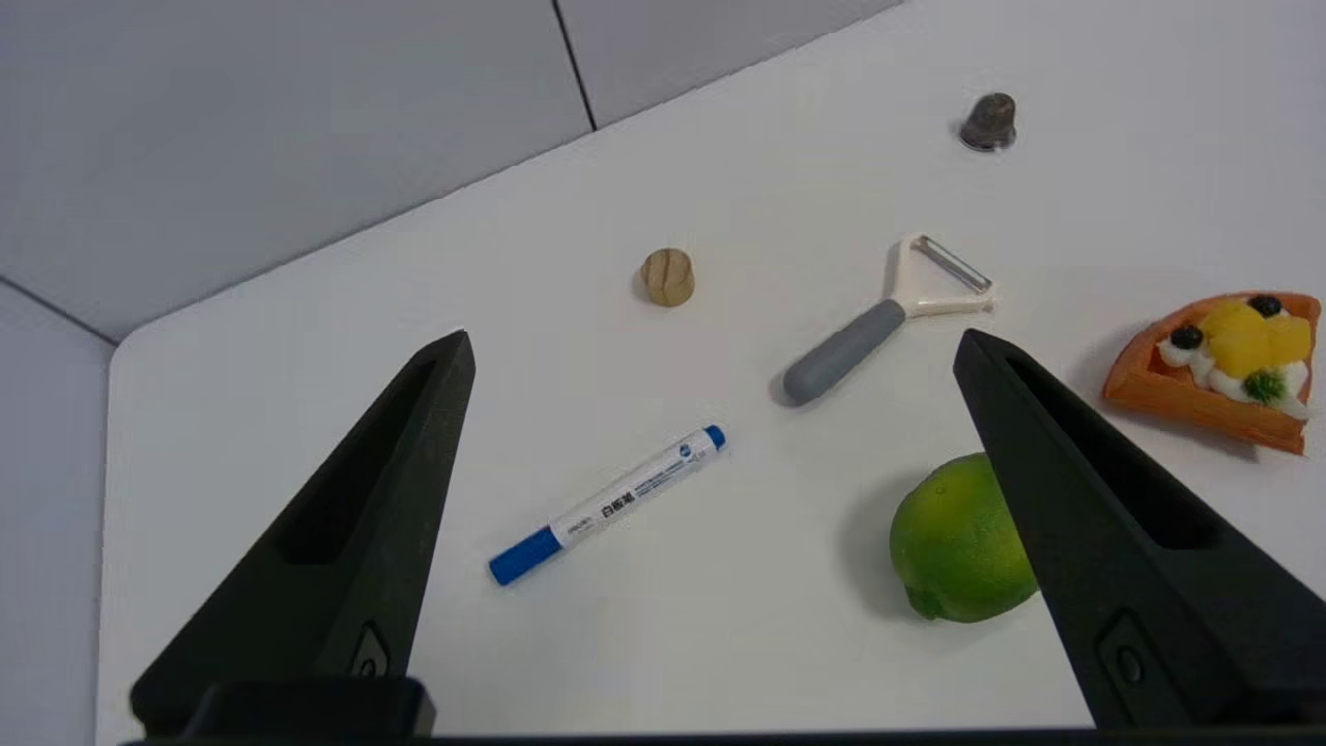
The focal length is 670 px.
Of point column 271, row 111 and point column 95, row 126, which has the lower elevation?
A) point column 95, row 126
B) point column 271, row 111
B) point column 271, row 111
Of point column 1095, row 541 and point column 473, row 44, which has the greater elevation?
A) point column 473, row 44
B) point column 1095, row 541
B) point column 1095, row 541
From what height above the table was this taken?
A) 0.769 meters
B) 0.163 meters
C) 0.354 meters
C) 0.354 meters
